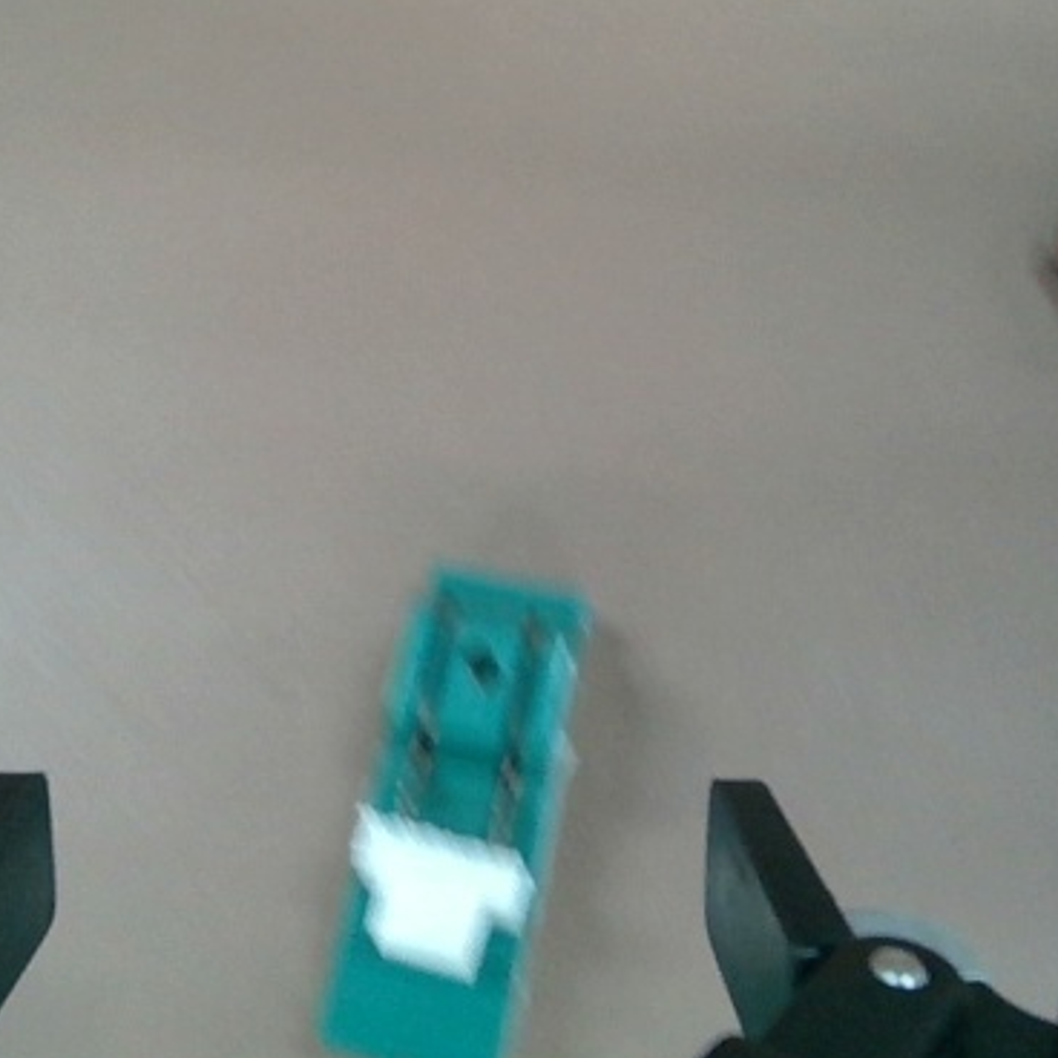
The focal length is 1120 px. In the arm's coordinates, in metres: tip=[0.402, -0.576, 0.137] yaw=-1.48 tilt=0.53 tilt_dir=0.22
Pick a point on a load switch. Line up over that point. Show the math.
Load switch: at (470, 783)
Spot straight below the gripper: (438, 873)
Error right in the picture: about 0.008 m
Error up in the picture: about 0.020 m
Picture right, in the arm's axes = (cos(yaw), sin(yaw)) = (cos(-1.48), sin(-1.48)) = (0.091, -0.996)
Picture up, in the arm's axes = (-sin(yaw), cos(yaw)) = (0.996, 0.091)
Move = error right * picture right + error up * picture up = 0.008 * (0.091, -0.996) + 0.020 * (0.996, 0.091) = (0.021, -0.006) m
New position = tip + move = (0.402, -0.576) + (0.021, -0.006) = (0.423, -0.582) m
Distance to move = sqrt(0.021^2 + (-0.006)^2) = 0.022 m
Lined up before the move (within 0.02 m)? 0.022 >= 0.02, so no
